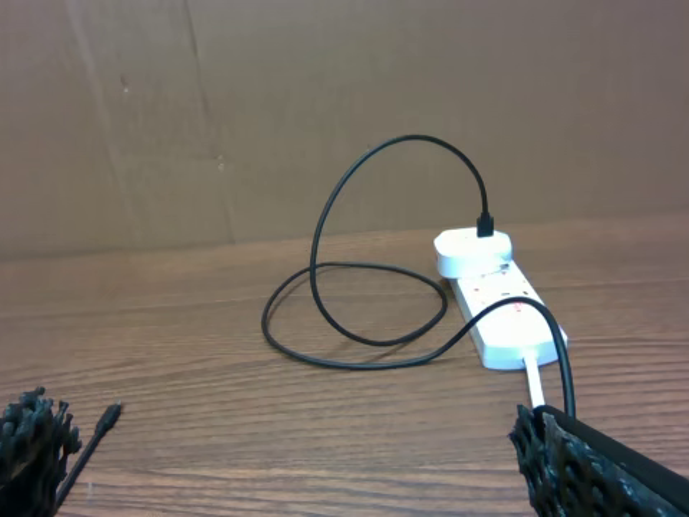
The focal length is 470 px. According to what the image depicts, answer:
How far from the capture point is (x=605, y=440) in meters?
0.080

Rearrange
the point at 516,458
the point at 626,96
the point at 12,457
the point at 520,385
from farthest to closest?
the point at 626,96 → the point at 520,385 → the point at 516,458 → the point at 12,457

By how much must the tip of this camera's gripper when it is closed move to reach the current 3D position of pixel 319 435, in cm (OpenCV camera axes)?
(-0.9, 9.0, 23.3)

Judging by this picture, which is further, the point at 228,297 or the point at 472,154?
the point at 472,154

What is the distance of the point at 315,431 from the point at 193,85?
0.439m

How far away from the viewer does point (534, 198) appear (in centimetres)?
62.0

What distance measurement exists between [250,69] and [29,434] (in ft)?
1.779

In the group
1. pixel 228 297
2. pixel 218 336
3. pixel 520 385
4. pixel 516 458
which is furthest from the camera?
pixel 228 297

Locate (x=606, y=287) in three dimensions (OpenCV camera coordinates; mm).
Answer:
(250, 28, 471)

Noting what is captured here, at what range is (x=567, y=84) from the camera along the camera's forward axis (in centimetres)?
55.8

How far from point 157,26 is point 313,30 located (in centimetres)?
18.6

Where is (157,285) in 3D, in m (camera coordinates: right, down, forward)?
(-0.229, 0.032, 0.549)

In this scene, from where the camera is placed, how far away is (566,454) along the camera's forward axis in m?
0.085

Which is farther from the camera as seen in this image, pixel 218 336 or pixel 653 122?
pixel 653 122

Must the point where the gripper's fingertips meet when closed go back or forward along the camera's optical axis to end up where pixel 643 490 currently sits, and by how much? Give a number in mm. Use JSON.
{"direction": "back", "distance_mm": 26}

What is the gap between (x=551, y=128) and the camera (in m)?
0.580

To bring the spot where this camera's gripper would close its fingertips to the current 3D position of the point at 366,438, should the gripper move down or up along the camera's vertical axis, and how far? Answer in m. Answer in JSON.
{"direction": "down", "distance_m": 0.089}

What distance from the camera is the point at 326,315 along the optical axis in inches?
16.87

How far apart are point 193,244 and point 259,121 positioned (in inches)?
8.03

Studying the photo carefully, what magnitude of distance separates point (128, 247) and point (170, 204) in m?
0.100

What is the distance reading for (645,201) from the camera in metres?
0.620

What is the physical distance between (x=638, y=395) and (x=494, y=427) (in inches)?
4.15

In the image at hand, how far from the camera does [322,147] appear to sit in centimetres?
59.1

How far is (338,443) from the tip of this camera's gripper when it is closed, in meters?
0.244

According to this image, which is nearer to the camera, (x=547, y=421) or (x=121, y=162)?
(x=547, y=421)

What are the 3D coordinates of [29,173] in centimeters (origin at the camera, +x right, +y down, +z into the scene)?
(-44.1, -12.0, 60.9)

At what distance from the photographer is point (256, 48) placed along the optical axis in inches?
21.21
